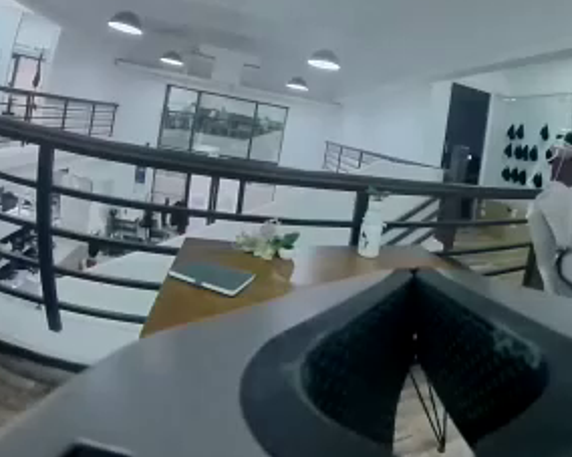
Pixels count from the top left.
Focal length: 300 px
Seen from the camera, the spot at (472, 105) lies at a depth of 385 centimeters.
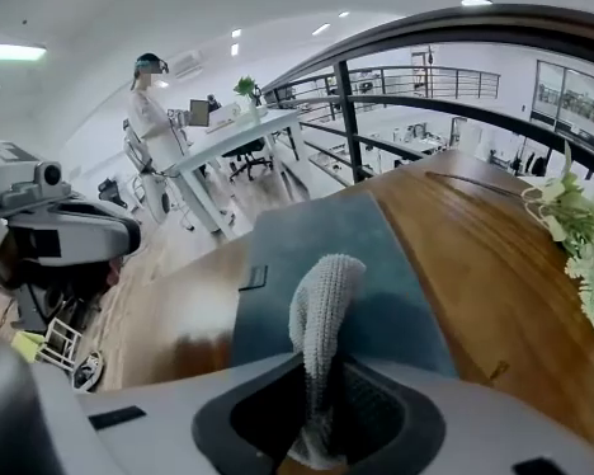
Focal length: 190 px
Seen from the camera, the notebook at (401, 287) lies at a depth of 12 centimeters.
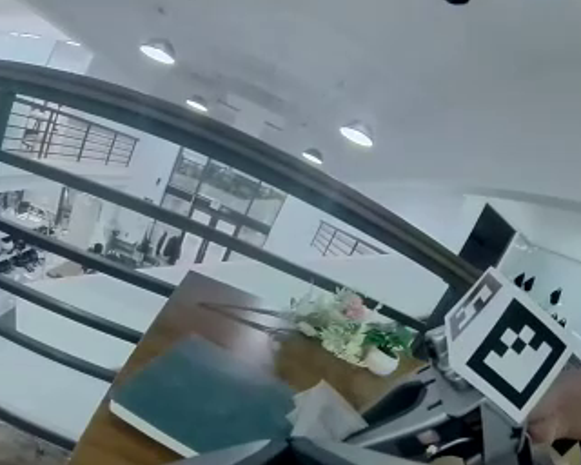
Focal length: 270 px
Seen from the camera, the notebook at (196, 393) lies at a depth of 19 centimeters.
